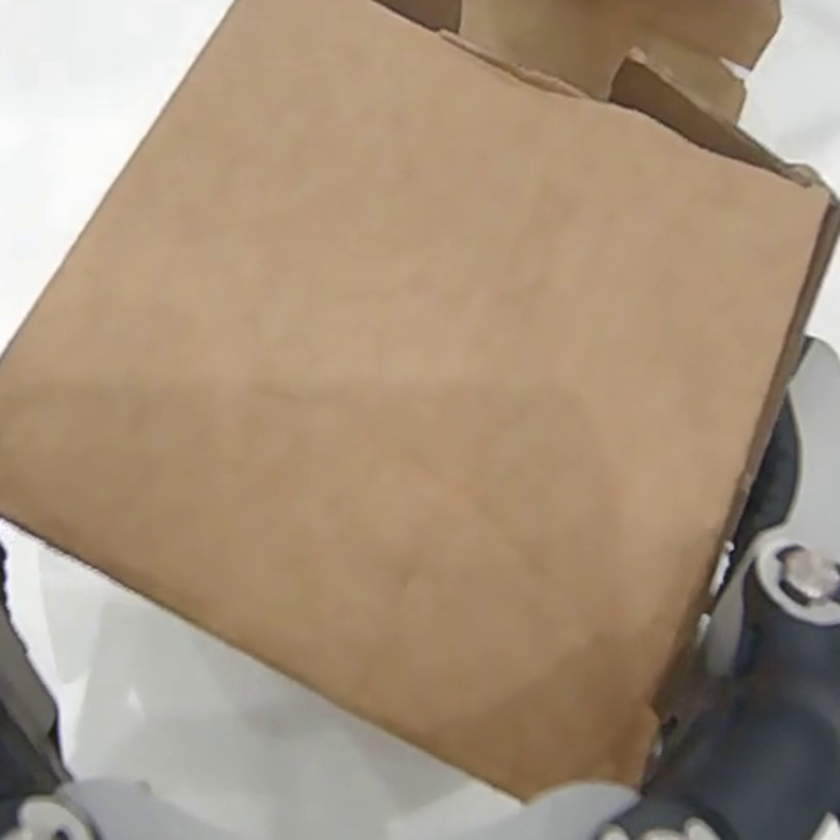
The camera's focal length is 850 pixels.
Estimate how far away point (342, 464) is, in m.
0.09
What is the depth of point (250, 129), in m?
0.11
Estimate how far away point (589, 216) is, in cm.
10.3
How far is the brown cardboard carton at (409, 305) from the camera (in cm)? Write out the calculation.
Actual size ≈ 8.2 cm
Endpoints: (135, 154), (742, 489)
Size in pixels = √((742 − 135)² + (489 − 154)²) = 693 px
Depth = focal length × actual size ÷ size in pixels = 850 × 8.2 ÷ 693 = 10.1 cm
